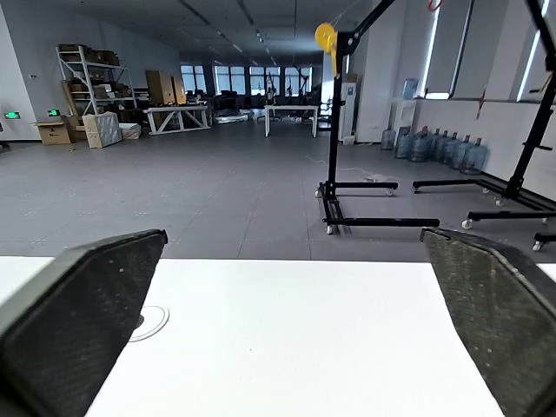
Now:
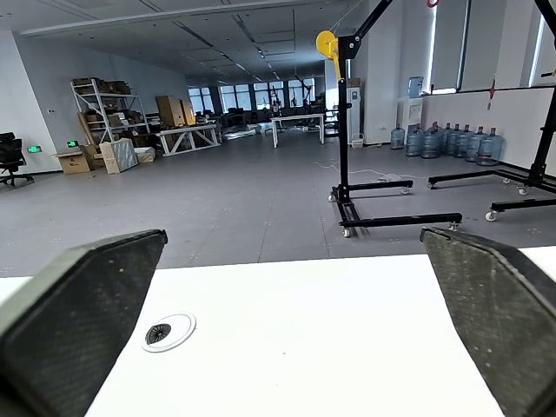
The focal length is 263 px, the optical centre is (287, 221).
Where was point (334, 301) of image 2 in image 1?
[303, 303]
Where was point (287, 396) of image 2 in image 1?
[249, 391]
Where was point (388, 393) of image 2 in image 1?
[340, 392]
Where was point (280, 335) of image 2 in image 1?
[249, 333]
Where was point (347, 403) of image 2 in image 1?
[303, 400]
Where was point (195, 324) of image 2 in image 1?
[168, 316]
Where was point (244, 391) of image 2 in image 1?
[210, 384]
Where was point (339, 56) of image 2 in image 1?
[337, 51]
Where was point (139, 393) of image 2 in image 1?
[109, 382]
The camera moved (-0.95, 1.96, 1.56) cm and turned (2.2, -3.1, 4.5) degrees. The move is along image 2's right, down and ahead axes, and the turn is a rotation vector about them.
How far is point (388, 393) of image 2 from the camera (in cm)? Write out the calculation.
Match in image 1: (340, 392)
Lens distortion: small
Without the rotation = (340, 392) rotated by (-2.2, 3.1, -4.5) degrees = (371, 404)
Parallax in x = 371 - 388 = -17 px
Pixels from centre = 371 - 287 = 84 px
Depth = (focal length * move right - pixels from centre * move ahead) / parallax = (263 * (-0.95) - 84 * 1.56) / (-17) = (-249.85 - 131.04) / (-17) = -380.89 / (-17) = 22.4 cm
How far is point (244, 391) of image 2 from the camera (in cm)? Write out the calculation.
Match in image 1: (210, 384)
Lens distortion: small
Without the rotation = (210, 384) rotated by (-2.2, 3.1, -4.5) degrees = (237, 401)
Parallax in y = 401 - 391 = 10 px
Pixels from centre = 401 - 221 = 180 px
Depth = (focal length * move down - pixels from centre * move ahead) / parallax = (263 * 1.96 - 180 * 1.56) / 10 = (515.48 - 280.8) / 10 = 234.68 / 10 = 23.5 cm
